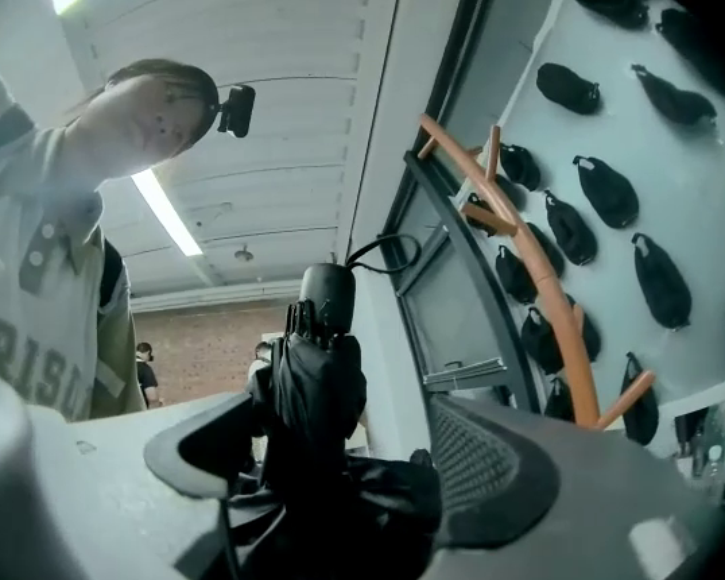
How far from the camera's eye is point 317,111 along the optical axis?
1185 mm

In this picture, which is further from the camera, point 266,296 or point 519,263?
point 266,296

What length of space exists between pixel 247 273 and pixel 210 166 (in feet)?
5.383

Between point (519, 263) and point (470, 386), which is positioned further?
point (470, 386)

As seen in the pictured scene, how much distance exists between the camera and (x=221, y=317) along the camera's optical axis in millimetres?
2497

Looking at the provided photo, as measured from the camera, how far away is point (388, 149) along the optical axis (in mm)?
1317

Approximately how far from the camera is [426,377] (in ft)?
4.770

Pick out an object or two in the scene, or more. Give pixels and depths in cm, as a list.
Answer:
- umbrella (316, 383): 10.2 cm

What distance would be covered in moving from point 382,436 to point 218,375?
2133 millimetres

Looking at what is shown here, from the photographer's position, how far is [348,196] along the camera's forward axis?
183.4 centimetres

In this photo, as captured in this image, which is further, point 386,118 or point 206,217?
point 206,217

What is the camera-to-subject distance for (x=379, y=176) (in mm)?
1511

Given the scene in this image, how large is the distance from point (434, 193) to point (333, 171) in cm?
98.7

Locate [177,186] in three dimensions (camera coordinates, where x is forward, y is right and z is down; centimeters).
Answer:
(126.9, -160.1, -94.5)

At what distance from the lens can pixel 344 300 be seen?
14.8 centimetres

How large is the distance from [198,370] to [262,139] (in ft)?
9.178

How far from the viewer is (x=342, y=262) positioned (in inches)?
101.76

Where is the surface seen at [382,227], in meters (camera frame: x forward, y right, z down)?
(2.055, 0.206, -0.639)
